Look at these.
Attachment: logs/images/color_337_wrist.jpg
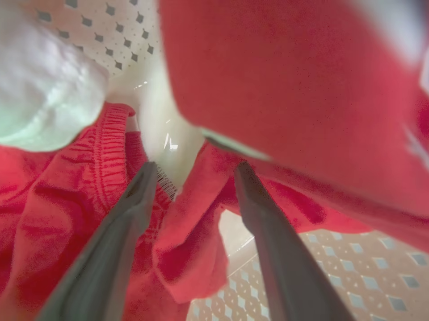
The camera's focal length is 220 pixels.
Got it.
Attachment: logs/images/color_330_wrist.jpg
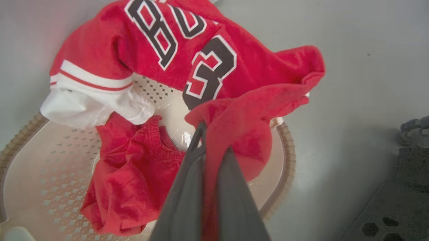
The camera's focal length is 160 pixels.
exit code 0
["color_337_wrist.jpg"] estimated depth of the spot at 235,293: 19.3 centimetres
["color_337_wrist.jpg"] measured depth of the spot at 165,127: 18.9 centimetres
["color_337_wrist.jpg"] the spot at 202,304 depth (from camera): 20.0 centimetres
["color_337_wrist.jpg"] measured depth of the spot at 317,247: 17.8 centimetres
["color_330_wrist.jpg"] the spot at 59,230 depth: 18.3 centimetres
